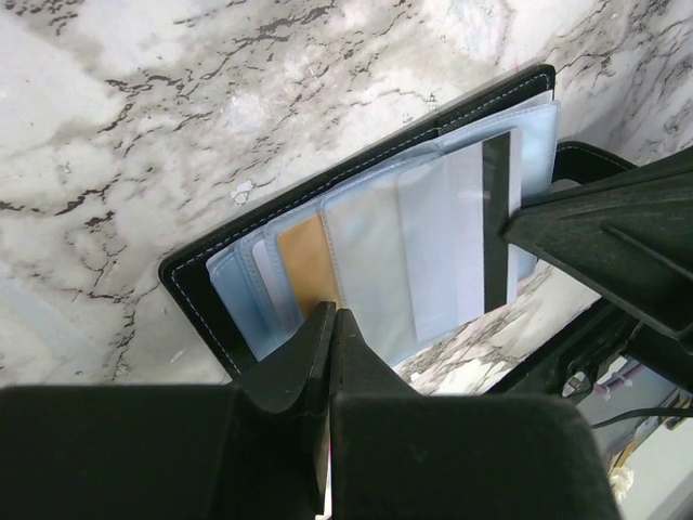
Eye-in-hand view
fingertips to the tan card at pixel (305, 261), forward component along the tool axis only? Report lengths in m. about 0.009 metres
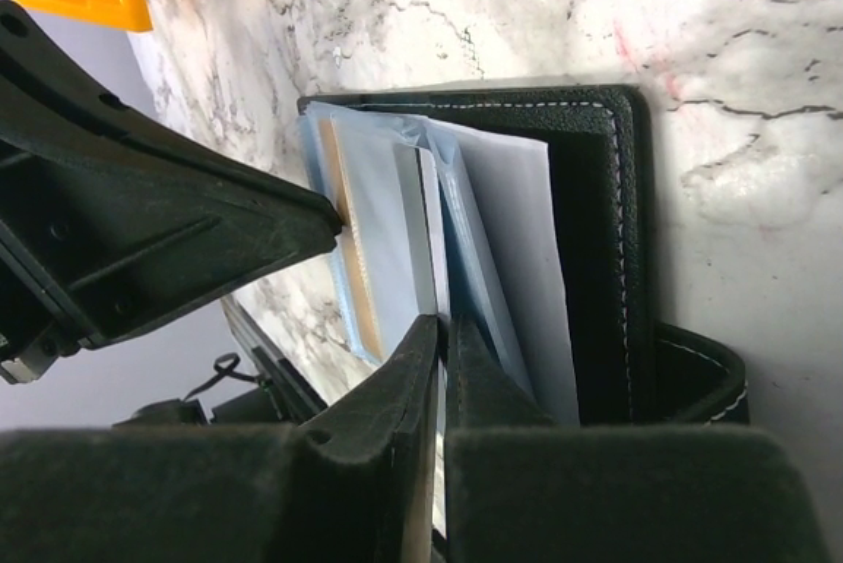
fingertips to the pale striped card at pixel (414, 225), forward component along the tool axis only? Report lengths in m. about 0.019 metres
